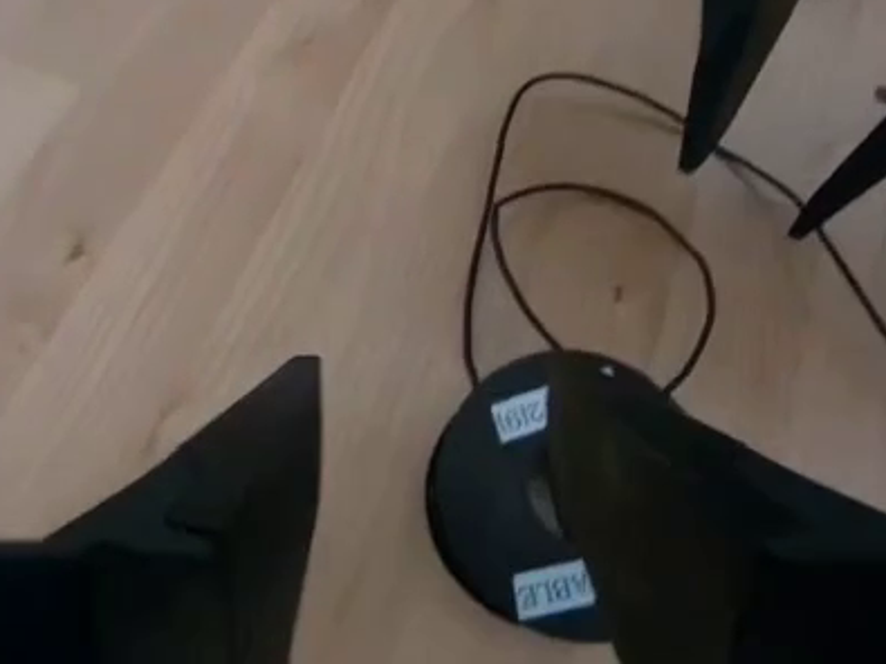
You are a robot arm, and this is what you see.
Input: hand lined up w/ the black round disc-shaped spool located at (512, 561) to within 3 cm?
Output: No
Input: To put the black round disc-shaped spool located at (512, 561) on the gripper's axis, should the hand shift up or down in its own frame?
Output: Down
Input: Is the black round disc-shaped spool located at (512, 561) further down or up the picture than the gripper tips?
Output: Down
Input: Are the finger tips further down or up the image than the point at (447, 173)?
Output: Down
